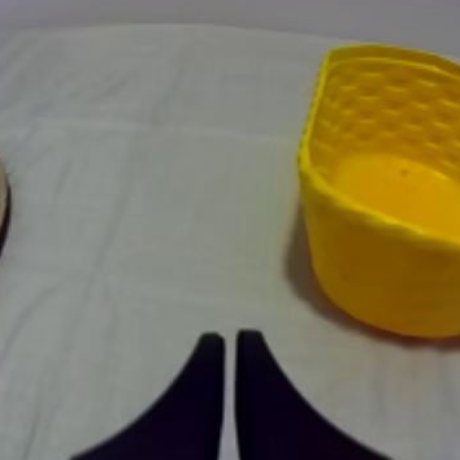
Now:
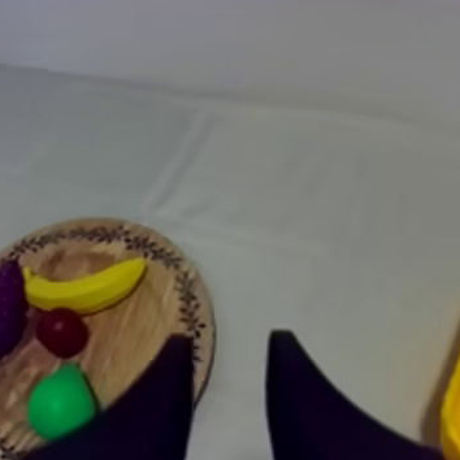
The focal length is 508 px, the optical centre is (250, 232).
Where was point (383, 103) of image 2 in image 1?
[196, 6]
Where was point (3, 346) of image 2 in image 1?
out of view
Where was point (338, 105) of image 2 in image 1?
[149, 17]
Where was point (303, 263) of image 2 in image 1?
[113, 133]
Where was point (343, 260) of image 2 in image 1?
[159, 127]
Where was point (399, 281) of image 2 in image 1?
[227, 138]
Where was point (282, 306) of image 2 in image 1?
[90, 171]
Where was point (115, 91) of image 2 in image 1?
out of view
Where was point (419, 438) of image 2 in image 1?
[285, 285]
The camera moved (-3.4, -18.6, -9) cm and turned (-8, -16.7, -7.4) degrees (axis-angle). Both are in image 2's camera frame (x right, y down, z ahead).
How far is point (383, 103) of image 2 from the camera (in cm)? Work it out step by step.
Match in image 1: (196, 6)
Lens distortion: too large to triangulate
Depth ≈ 60.8 cm
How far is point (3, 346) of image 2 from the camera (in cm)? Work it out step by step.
Match in image 1: out of view, so can't triangulate
Depth ≈ 46.2 cm
